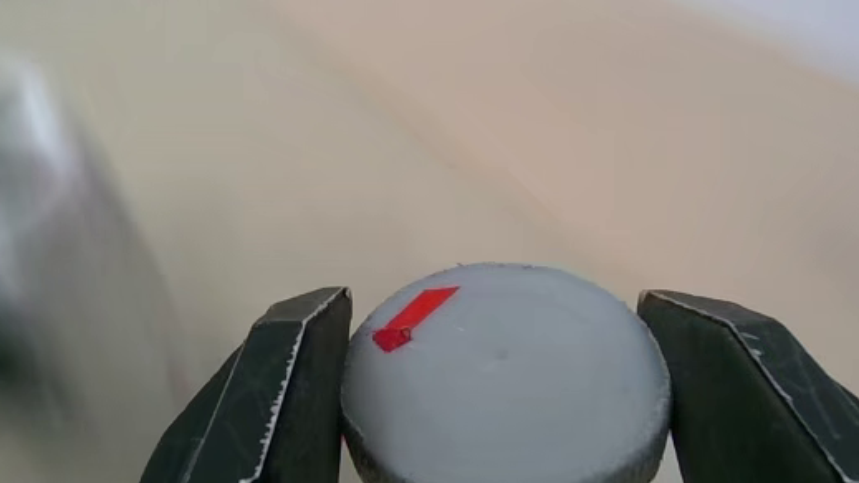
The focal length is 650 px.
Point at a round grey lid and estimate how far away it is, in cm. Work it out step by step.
Location: (505, 389)
Edges: (343, 406), (669, 406)
Apparent size = 669 - 343 = 326 px
Real size ≈ 4.2 cm
Distance from the camera = focal length · real size / apparent size = 650 · 4.2 / 326 = 8.4 cm
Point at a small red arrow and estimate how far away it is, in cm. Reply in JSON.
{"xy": [391, 338], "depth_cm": 9.4}
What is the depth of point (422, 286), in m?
0.103
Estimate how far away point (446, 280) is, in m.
0.103
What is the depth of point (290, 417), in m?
0.067
